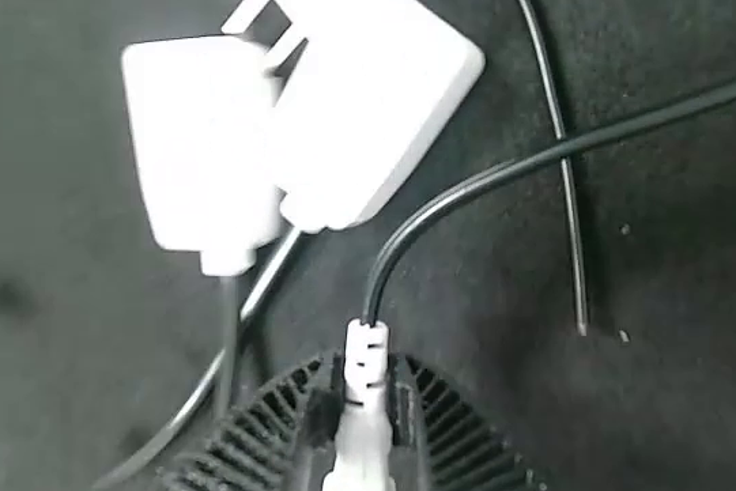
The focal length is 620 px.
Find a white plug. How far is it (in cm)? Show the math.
Position in the image: (202, 94)
Endpoints: (197, 39), (220, 276)
Size in the image = √((220 - 197)² + (276 - 39)²) = 238 px
Real size ≈ 5.9 cm
Distance from the camera = focal length · real size / size in the image = 620 · 5.9 / 238 = 15.4 cm
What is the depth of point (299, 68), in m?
0.143
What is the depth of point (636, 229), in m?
0.138
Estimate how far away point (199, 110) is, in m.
0.149
